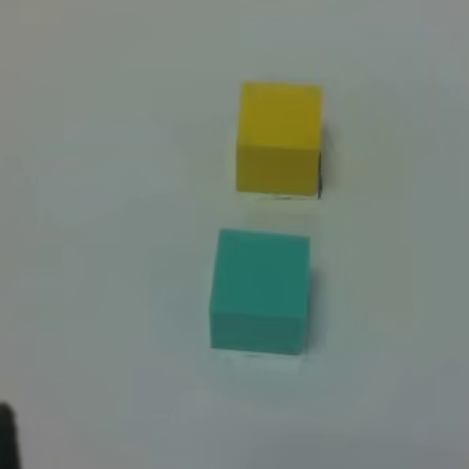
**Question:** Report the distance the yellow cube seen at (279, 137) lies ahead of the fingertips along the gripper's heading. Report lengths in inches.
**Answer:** 11.2 inches

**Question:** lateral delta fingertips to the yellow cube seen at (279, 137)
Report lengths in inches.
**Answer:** 0.9 inches right

